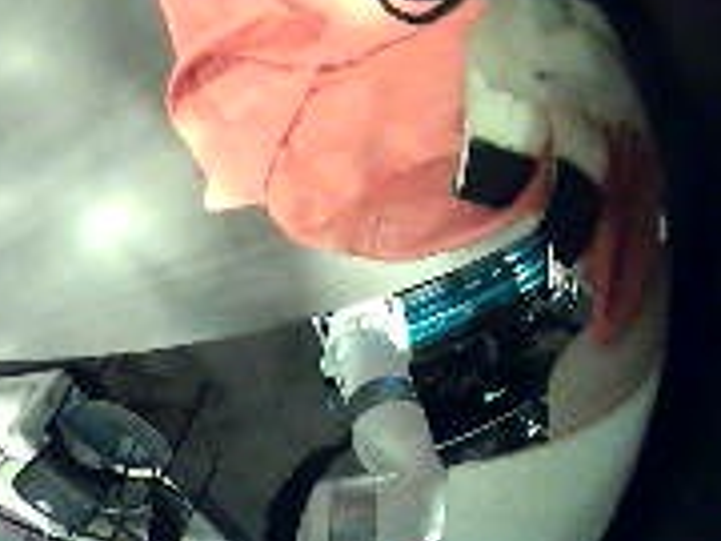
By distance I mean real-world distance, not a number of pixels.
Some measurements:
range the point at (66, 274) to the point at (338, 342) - 426 mm
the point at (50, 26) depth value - 142 mm
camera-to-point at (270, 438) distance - 1727 mm
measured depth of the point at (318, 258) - 352 mm
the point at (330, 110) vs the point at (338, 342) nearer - The point at (330, 110)
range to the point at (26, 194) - 196 mm
